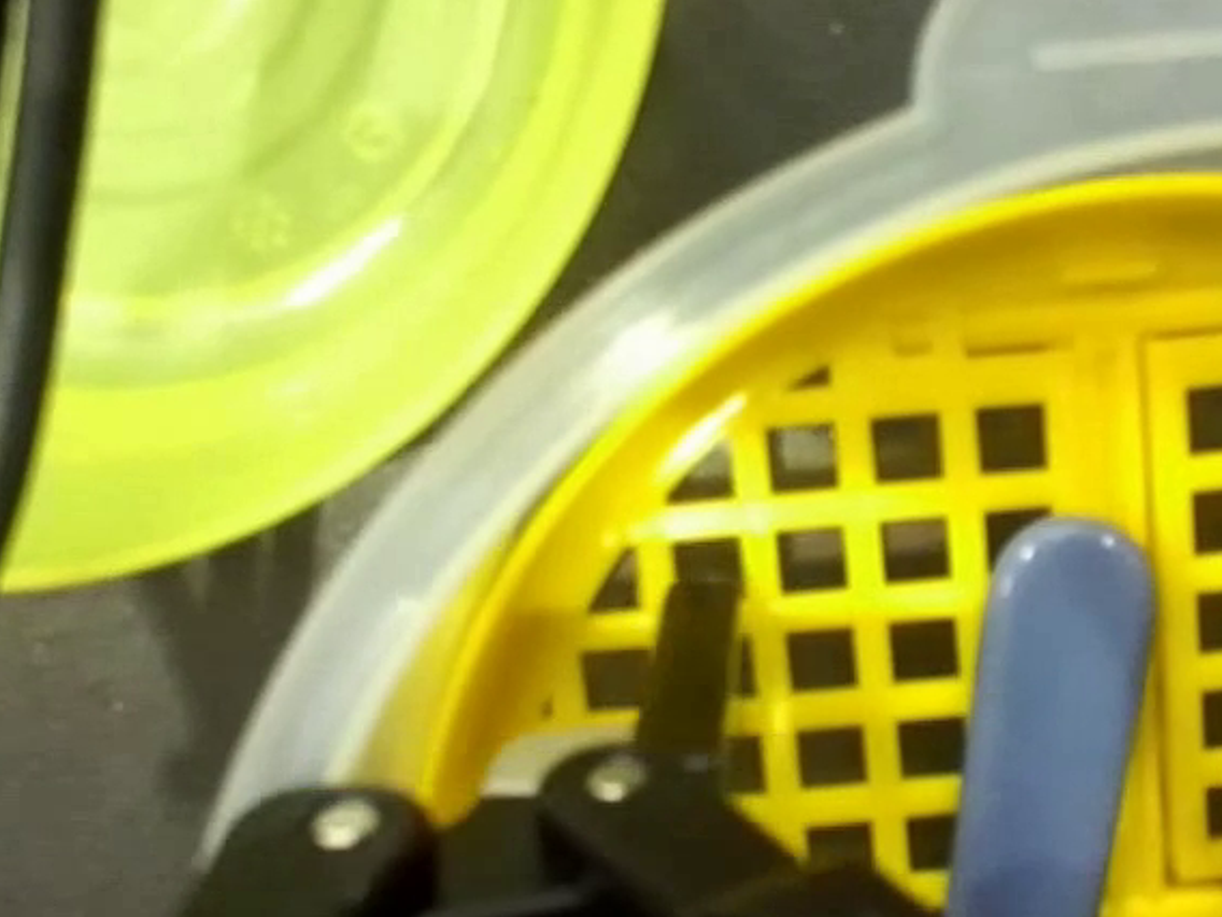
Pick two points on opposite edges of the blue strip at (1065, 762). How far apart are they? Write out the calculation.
Actual size ≈ 1.7 cm
Edges: (965, 747), (1127, 772)
Size in the image = √((1127 − 965)² + (772 − 747)²) = 164 px
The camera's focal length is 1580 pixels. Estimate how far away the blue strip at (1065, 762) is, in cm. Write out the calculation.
Depth = focal length × actual size / size in the image = 1580 × 1.7 / 164 = 16.4 cm
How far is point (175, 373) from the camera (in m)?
0.171
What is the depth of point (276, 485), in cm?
13.9
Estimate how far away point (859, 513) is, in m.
0.162
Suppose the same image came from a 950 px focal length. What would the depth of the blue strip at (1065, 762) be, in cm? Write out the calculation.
Depth = focal length × actual size / size in the image = 950 × 1.7 / 164 = 9.8 cm
